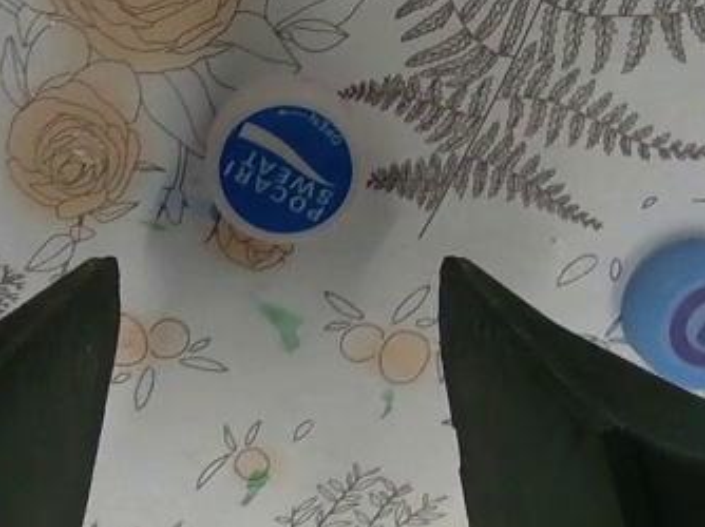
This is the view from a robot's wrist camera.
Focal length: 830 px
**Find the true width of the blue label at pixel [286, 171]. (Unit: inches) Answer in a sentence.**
The blue label at pixel [286, 171] is roughly 1 inch across.

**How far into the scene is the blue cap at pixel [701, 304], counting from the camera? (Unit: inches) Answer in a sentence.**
From the lens, the blue cap at pixel [701, 304] is about 7 inches away.

